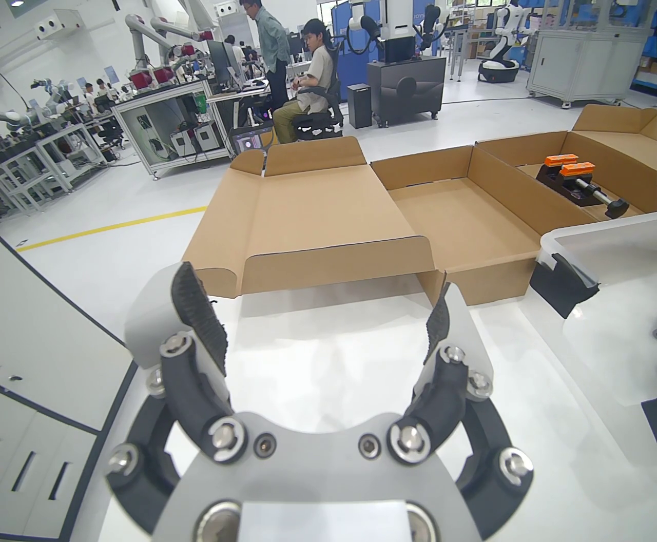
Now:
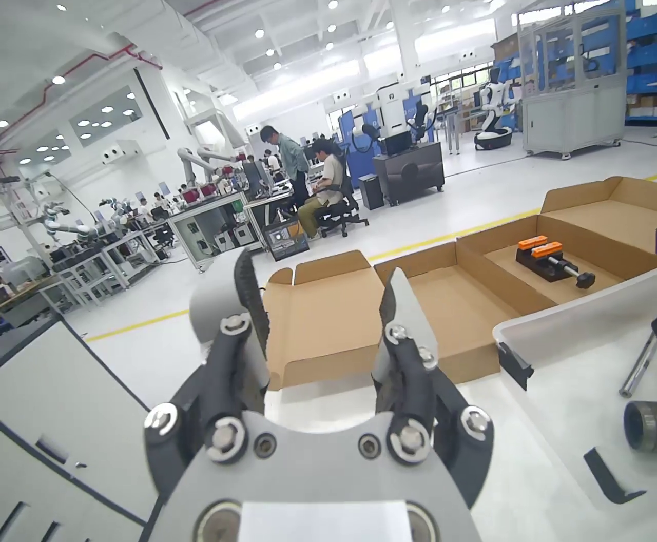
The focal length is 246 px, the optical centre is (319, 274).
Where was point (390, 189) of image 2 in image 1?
[382, 106]
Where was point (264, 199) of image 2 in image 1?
[232, 94]
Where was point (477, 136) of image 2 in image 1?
[483, 64]
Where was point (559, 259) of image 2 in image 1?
[588, 182]
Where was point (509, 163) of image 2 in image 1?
[509, 101]
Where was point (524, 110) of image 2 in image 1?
[539, 43]
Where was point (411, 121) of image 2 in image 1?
[418, 26]
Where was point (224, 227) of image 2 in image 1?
[182, 125]
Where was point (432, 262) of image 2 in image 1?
[439, 170]
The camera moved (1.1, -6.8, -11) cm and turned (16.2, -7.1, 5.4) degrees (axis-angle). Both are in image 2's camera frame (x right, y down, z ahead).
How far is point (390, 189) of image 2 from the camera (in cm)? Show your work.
In image 1: (382, 106)
Lens distortion: small
With the camera's turn undone = (382, 106) rotated by (-16.2, 7.1, -5.4) degrees = (393, 184)
Disparity in y = 184 - 189 = -5 px, too small to triangulate
Depth by eye ~ 337.3 cm
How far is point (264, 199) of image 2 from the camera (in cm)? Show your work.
In image 1: (232, 94)
Lens distortion: too large to triangulate
Depth by eye ~ 303.5 cm
